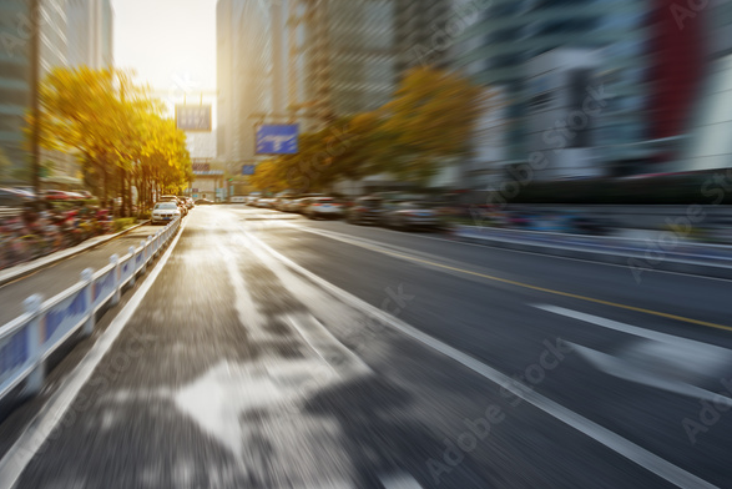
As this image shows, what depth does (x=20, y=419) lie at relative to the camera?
4.67m

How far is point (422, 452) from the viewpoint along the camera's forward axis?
152 inches

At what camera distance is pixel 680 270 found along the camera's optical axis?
1486 cm

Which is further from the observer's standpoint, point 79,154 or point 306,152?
point 306,152

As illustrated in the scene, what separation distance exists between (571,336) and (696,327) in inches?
72.3

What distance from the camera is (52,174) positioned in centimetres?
6073

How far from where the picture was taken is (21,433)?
4.39 meters

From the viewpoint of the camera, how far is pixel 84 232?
24.7m

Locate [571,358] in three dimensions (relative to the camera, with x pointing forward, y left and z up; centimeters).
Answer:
(597, -204, -111)

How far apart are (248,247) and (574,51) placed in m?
43.3

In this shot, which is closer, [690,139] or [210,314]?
[210,314]

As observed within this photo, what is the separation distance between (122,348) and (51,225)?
14838 millimetres

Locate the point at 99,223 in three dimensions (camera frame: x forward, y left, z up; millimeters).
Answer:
(28030, 11954, 1017)

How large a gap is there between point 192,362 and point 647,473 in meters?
4.35

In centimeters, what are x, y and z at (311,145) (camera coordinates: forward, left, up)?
(6445, 574, 1073)

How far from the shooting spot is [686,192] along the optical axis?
23232 mm

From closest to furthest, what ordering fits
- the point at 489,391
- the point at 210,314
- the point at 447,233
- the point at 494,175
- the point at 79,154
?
the point at 489,391, the point at 210,314, the point at 447,233, the point at 79,154, the point at 494,175

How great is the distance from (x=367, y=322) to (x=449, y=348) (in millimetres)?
1762

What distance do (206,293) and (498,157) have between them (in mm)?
51810

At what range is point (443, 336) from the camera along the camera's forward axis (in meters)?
7.14

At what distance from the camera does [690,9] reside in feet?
131

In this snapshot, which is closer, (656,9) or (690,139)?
(690,139)

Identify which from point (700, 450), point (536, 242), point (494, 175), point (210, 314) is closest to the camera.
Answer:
point (700, 450)
